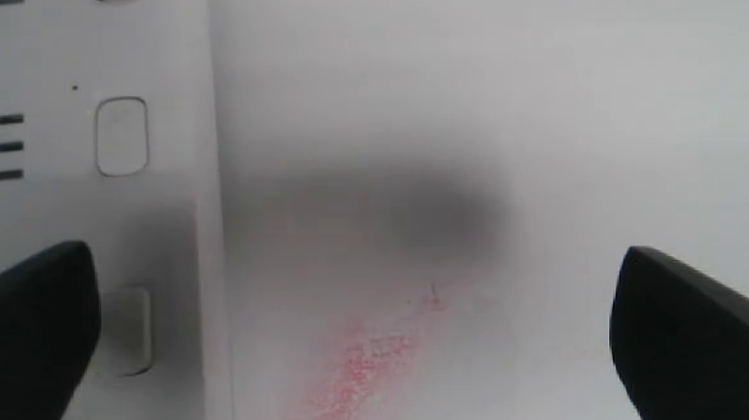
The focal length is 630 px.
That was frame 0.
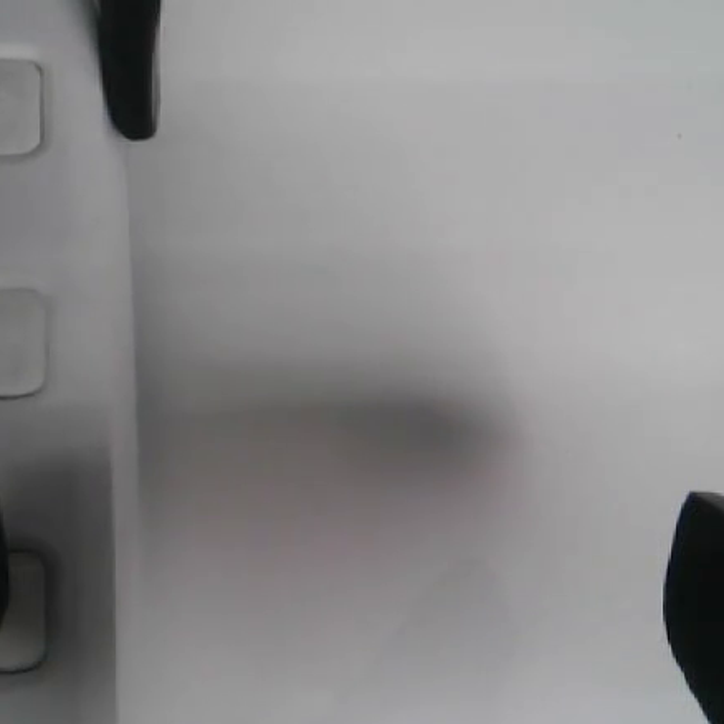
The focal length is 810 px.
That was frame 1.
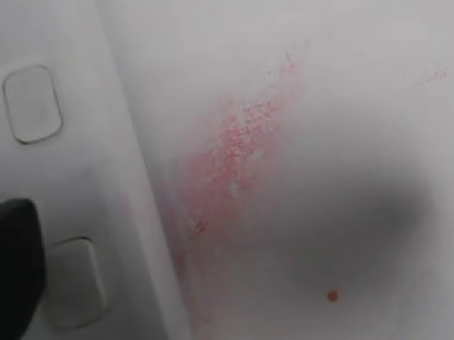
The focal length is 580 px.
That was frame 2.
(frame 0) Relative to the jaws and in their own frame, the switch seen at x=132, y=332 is 5 centimeters left, 1 centimeter down and 1 centimeter forward.
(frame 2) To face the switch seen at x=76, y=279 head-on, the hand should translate 4 centimeters left and 0 centimeters down.
